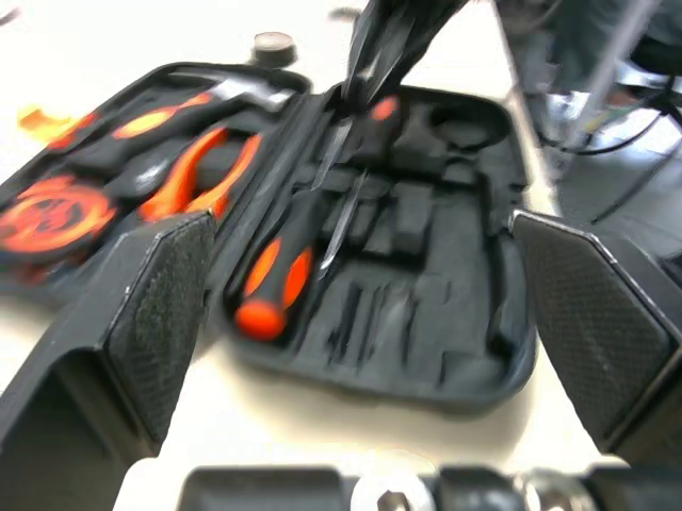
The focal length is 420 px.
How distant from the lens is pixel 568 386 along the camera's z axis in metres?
0.077

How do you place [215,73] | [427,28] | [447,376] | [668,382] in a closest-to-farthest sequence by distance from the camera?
[668,382]
[447,376]
[427,28]
[215,73]

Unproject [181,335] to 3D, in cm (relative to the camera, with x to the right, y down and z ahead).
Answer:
(-3.0, 1.5, 7.7)

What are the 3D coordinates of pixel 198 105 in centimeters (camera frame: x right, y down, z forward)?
(-10.4, -10.8, 29.8)

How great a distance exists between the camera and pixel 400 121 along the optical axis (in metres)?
0.284

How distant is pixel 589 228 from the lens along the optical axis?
0.253 ft

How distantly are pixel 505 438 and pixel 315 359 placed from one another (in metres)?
0.093

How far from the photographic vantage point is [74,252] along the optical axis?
20.9 centimetres

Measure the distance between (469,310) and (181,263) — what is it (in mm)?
165

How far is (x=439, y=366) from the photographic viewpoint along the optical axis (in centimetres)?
18.5

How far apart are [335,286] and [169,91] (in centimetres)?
22.9

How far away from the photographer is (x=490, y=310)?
20.5cm

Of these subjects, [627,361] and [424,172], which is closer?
[627,361]

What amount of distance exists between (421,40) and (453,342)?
0.177 metres

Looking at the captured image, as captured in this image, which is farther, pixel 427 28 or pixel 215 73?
pixel 215 73

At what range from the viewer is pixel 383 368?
180 mm

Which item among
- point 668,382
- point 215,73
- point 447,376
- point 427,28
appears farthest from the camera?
point 215,73

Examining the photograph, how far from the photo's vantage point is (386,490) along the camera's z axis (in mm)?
51

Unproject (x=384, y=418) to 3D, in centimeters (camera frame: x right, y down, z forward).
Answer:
(1.9, 7.6, 19.0)

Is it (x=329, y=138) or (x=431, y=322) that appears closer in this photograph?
(x=431, y=322)

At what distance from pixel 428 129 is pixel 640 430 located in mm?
258

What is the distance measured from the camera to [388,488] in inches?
2.02
